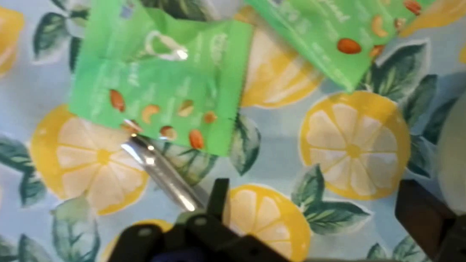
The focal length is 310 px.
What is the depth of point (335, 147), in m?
0.218
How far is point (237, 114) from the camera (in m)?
0.212
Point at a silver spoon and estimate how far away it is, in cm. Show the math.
Pixel: (165, 173)
Edge pixels: (156, 183), (173, 166)
Apparent span = sqrt((173 - 156)**2 + (183 - 166)**2) = 24 px
True span ~ 1.7 cm
Distance from the camera = focal length * true span / apparent span = 310 * 1.7 / 24 = 22.0 cm
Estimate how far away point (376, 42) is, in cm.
18.6
